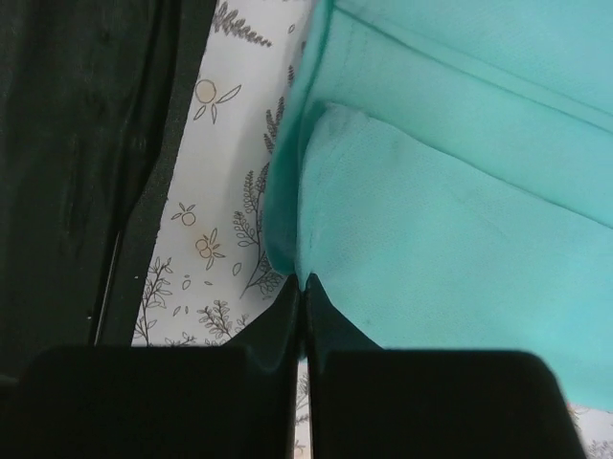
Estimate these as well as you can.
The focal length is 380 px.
Question: What's the distance from my viewpoint to the point at x=555, y=39? In millimeters, please.
Answer: That's 154 mm.

Question: How much distance separates the camera from the point at x=440, y=304? In millimeters, please.
Answer: The depth is 186 mm.

Question: which is nearer, the point at x=270, y=310 or the point at x=539, y=99
Answer: That's the point at x=270, y=310.

